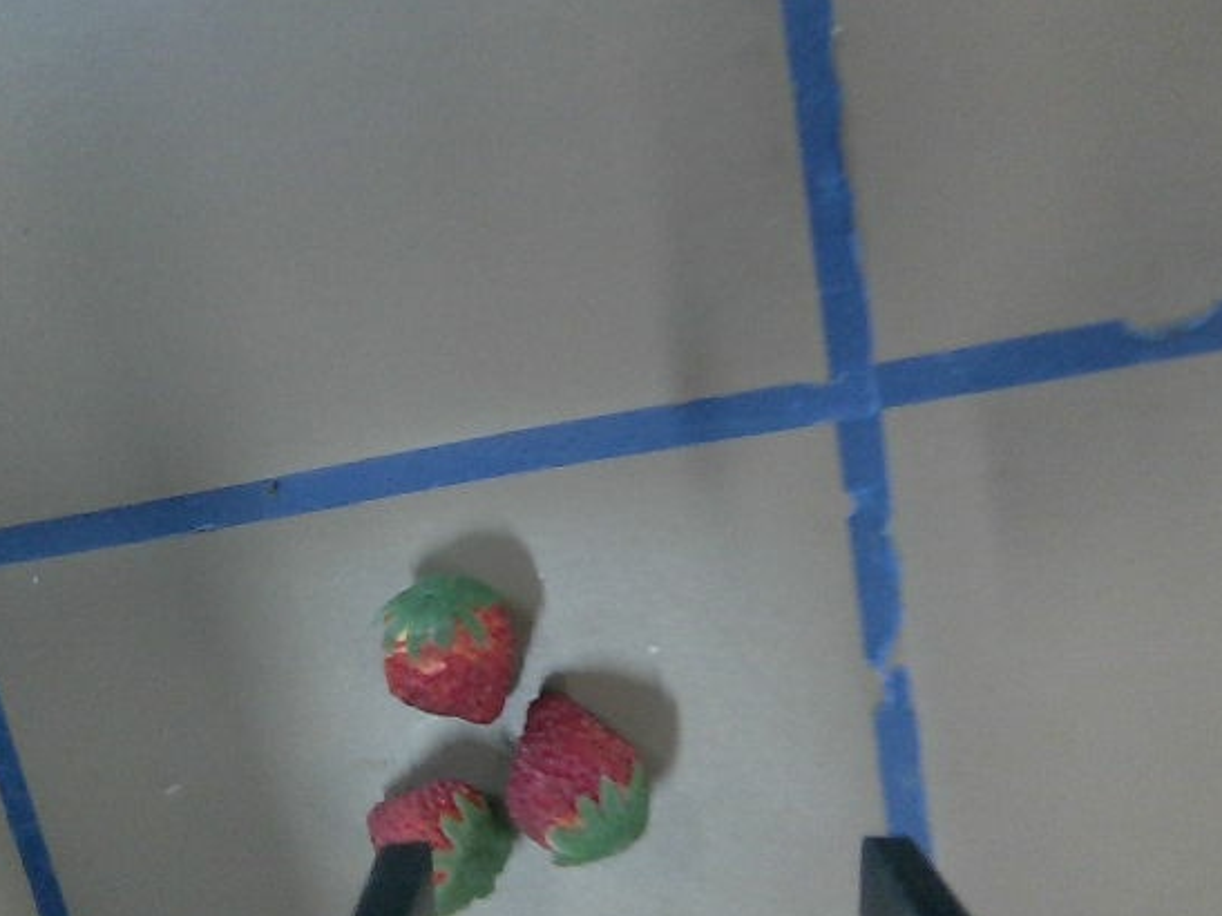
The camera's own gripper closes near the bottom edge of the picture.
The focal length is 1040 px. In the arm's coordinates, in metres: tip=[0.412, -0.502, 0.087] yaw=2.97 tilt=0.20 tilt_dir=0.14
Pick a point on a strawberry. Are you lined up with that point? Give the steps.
Strawberry: at (575, 798)
Spot straight below the gripper: (690, 699)
Gap right in the picture ≈ -0.024 m
Gap up in the picture ≈ -0.014 m
Picture right, in the arm's axes = (cos(yaw), sin(yaw)) = (cos(2.97), sin(2.97)) = (-0.985, 0.171)
Picture up, in the arm's axes = (-sin(yaw), cos(yaw)) = (-0.171, -0.985)
Move = gap right × picture right + gap up × picture up = -0.024 × (-0.985, 0.171) + (-0.014) × (-0.171, -0.985) = (0.026, 0.010) m
New position = tip + move = (0.412, -0.502) + (0.026, 0.010) = (0.438, -0.492) m
Length of the move = √(0.026² + 0.010²) = 0.028 m
Lined up (within 0.02 m)? 0.028 ≥ 0.02, so no
